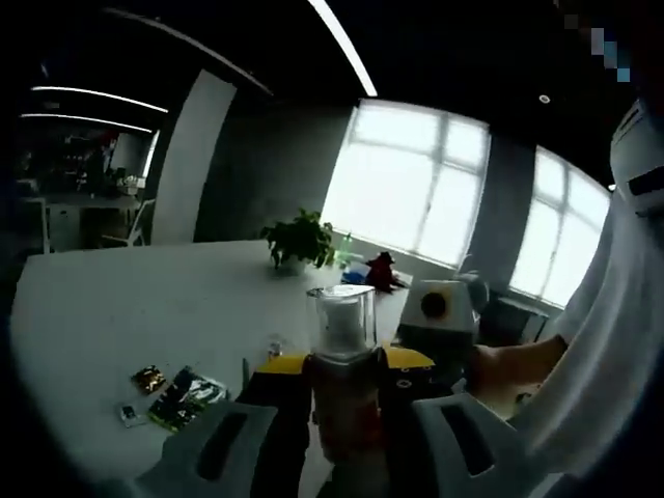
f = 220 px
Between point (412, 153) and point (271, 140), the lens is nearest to point (412, 153).
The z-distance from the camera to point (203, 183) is 260 centimeters.
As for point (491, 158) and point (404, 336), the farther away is point (491, 158).
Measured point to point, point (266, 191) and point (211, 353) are 286 centimeters apart.
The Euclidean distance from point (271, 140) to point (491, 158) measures 298 centimeters.
